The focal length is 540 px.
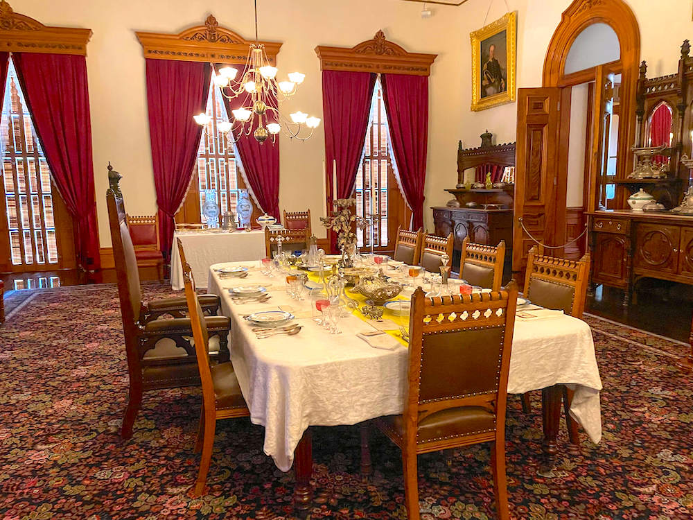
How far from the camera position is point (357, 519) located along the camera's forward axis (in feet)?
7.27

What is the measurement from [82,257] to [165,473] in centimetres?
641

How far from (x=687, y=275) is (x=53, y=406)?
5.30 meters

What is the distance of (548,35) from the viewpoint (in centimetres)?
715

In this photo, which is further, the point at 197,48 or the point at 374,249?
the point at 374,249

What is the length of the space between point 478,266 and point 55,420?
8.88ft

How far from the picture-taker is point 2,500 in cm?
240

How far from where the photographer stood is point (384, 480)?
250 centimetres

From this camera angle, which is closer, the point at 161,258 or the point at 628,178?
the point at 628,178

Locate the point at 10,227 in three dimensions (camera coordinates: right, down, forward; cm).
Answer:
(-497, -48, 805)

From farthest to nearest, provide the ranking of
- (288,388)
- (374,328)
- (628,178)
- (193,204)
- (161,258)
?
(193,204), (161,258), (628,178), (374,328), (288,388)

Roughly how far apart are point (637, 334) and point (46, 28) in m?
8.07

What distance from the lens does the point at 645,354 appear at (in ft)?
13.6

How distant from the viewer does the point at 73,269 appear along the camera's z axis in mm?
8359

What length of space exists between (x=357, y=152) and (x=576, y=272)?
662 centimetres

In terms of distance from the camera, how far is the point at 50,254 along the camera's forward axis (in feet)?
27.1

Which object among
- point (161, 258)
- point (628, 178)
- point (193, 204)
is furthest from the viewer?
point (193, 204)

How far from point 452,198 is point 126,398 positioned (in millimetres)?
7044

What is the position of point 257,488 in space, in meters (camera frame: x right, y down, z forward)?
(-0.40, 1.02, 2.44)

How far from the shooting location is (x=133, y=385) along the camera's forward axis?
9.46 feet

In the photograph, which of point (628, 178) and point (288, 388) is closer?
point (288, 388)

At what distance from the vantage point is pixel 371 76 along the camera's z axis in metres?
8.91

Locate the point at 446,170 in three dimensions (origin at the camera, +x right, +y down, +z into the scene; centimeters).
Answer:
(176, -157, 958)
